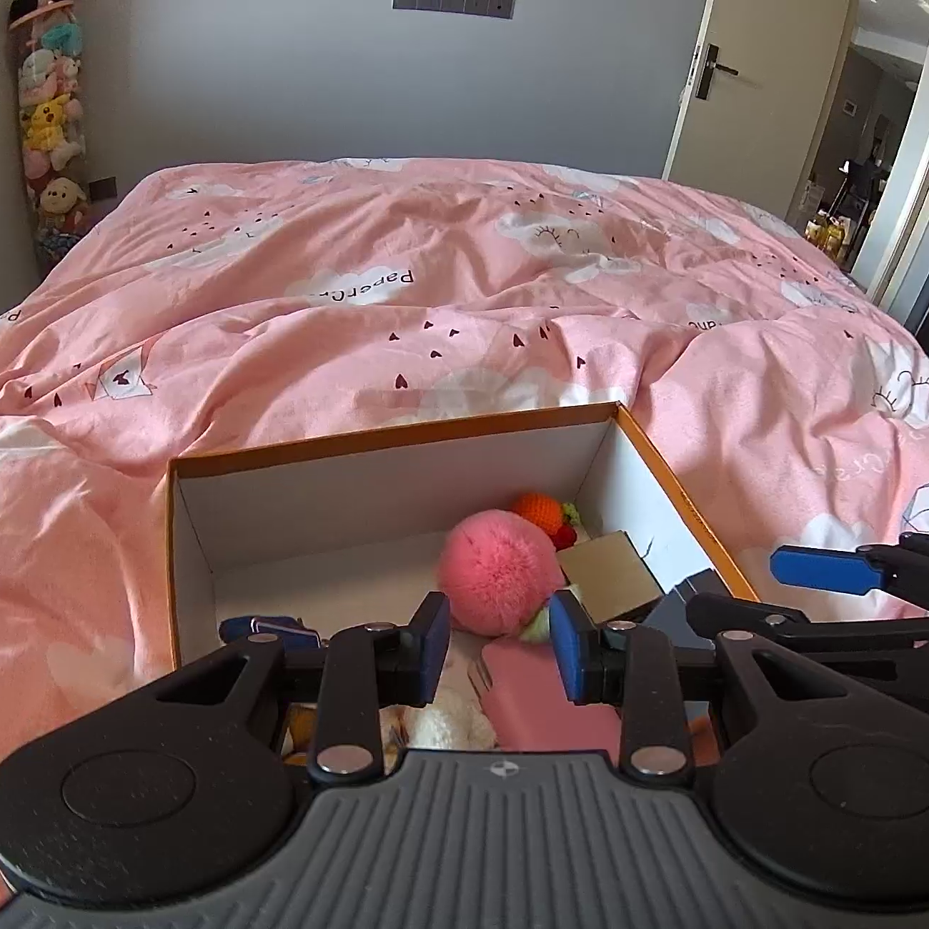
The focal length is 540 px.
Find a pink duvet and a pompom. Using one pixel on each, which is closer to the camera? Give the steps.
Pink duvet: at (240, 304), depth ≈ 56.3 cm
Pompom: at (498, 569), depth ≈ 31.5 cm
Comparison: 31.5 < 56.3
Closer to the camera: pompom
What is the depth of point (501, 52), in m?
1.517
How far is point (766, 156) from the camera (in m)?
1.898
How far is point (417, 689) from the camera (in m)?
0.098
